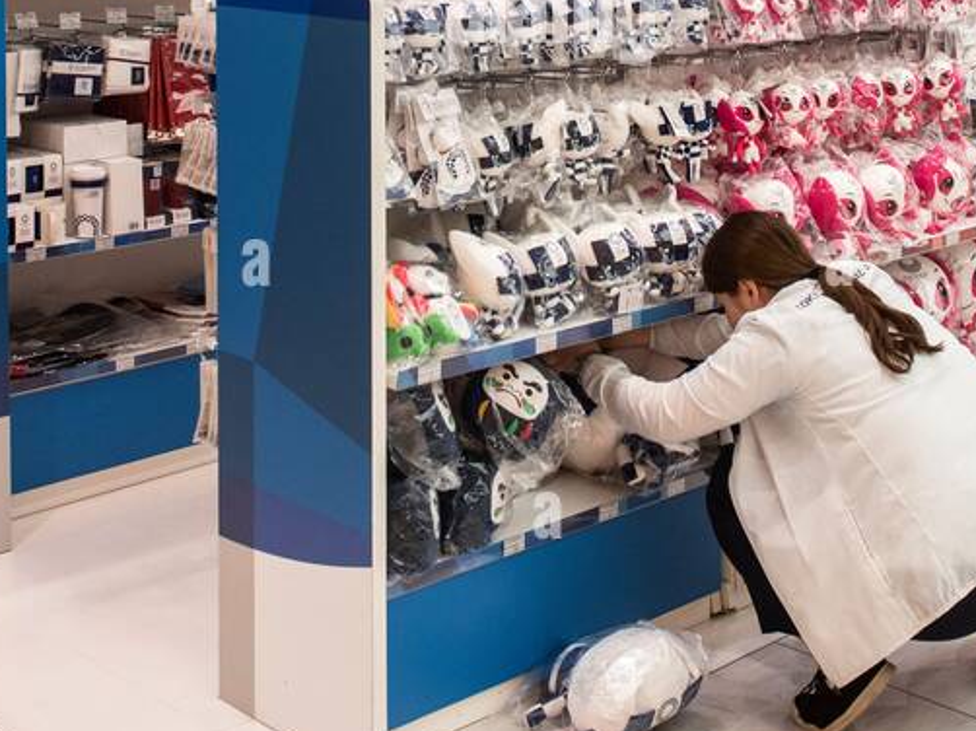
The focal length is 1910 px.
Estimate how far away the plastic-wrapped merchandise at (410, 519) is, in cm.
360.0
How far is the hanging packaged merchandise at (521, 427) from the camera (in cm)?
381.8
